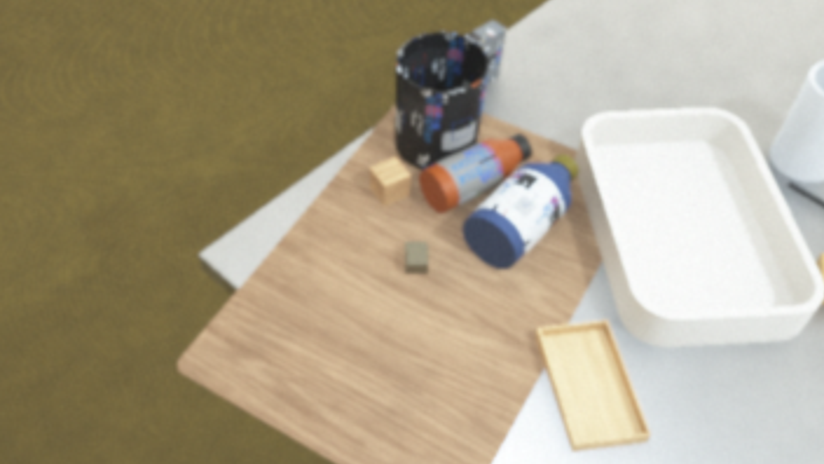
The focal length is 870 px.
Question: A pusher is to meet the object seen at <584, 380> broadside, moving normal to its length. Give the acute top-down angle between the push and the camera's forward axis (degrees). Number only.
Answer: 80

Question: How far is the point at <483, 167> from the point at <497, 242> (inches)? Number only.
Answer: 4

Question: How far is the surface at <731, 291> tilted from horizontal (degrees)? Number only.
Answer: 0

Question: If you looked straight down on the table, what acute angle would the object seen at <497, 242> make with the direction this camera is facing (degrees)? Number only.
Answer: 36

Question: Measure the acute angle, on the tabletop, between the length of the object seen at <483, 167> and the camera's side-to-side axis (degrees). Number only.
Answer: 35

